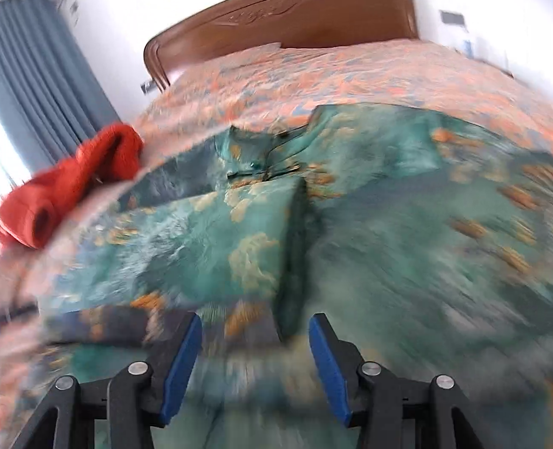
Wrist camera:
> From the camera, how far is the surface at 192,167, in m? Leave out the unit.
0.311
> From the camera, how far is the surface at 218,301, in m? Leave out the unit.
0.159
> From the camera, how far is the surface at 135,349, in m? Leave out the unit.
0.150
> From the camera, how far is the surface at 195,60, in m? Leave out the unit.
1.436
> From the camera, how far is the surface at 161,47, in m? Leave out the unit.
1.390
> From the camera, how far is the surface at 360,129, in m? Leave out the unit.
0.280
